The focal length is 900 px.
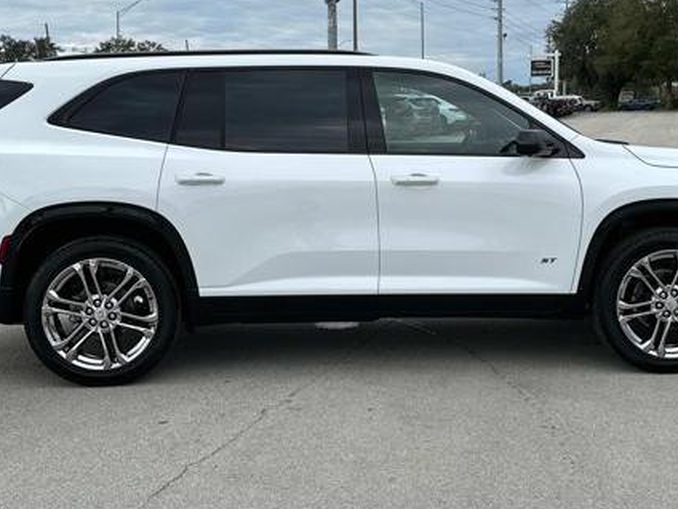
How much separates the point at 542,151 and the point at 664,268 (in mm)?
1018

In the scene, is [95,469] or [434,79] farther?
[434,79]

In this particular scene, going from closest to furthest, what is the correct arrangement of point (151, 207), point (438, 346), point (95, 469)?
point (95, 469), point (151, 207), point (438, 346)

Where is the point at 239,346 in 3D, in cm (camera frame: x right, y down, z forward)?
(-67, 61, 613)

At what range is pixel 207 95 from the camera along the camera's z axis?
5.22m

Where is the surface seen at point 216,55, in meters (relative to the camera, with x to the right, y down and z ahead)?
(-0.73, -1.19, 5.35)

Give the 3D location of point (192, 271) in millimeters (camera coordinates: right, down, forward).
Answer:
(-826, 92, 5144)

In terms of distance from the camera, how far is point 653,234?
5.12 metres

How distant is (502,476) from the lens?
12.9ft

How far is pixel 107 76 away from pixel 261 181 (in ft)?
3.71

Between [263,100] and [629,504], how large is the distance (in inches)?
116

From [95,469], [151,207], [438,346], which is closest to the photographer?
[95,469]

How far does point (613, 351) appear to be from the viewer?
18.6 feet

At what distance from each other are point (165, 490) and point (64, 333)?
5.53 ft

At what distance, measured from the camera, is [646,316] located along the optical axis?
205 inches

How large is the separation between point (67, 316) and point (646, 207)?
3350 mm

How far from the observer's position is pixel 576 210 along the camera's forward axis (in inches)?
201

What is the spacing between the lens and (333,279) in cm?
515

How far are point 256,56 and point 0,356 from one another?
103 inches

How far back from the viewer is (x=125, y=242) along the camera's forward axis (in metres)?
5.14

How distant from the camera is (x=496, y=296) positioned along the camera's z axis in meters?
5.18

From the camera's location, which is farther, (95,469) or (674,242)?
(674,242)
